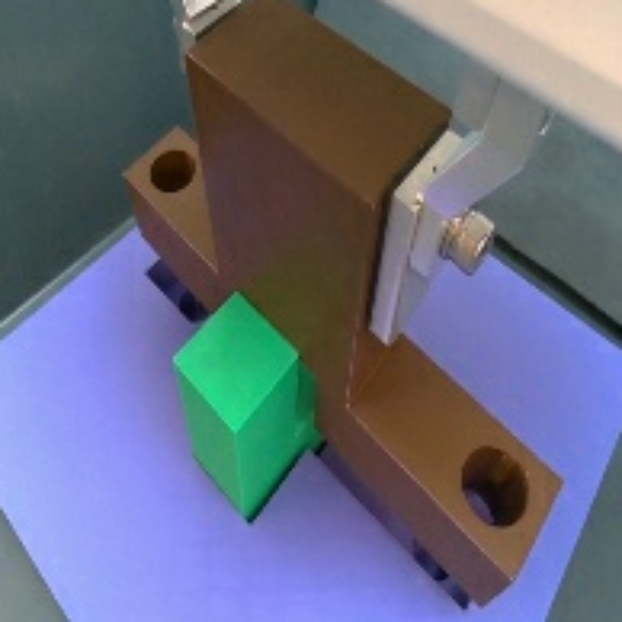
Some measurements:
The surface at <206, 184> and the surface at <27, 399> differ in depth, and the closer of them is the surface at <206, 184>.
The range from the camera to the surface at <466, 447> is 158 mm.
The depth at the surface at <559, 81> is 69 mm.
